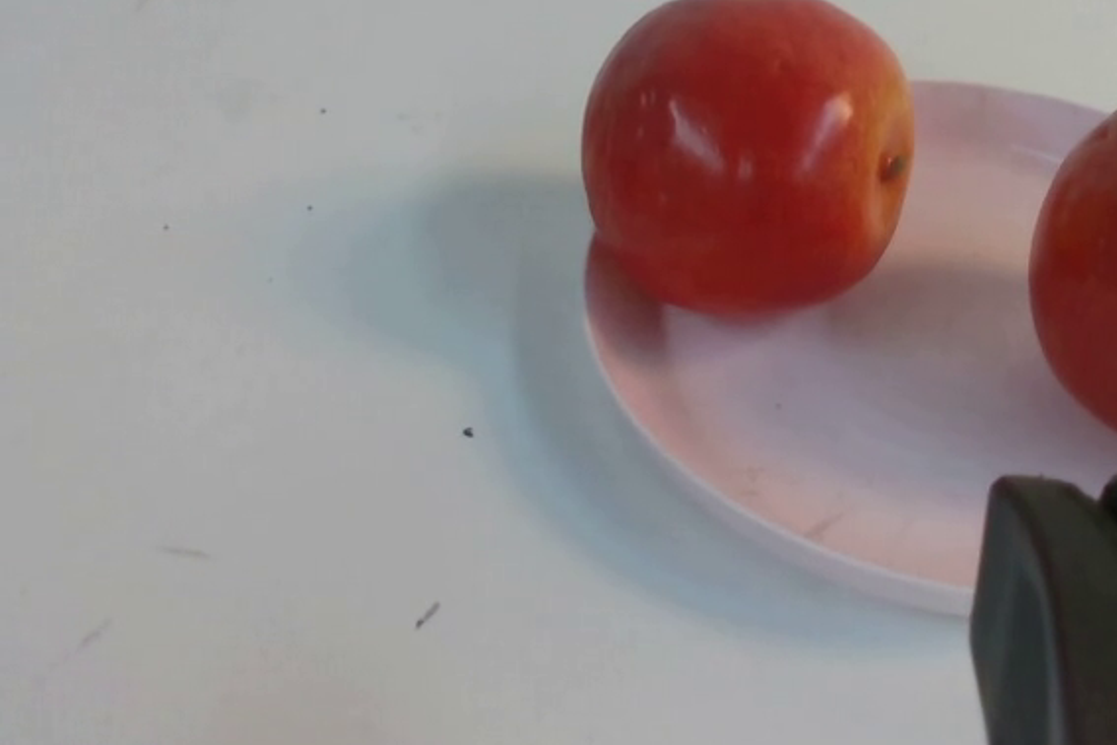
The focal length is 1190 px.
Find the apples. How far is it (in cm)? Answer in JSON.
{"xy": [745, 148], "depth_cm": 25.0}
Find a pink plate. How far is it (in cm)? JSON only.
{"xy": [790, 436], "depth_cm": 27.5}
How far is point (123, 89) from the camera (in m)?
0.39
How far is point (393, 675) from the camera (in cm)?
23.3
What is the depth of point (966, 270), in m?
0.32
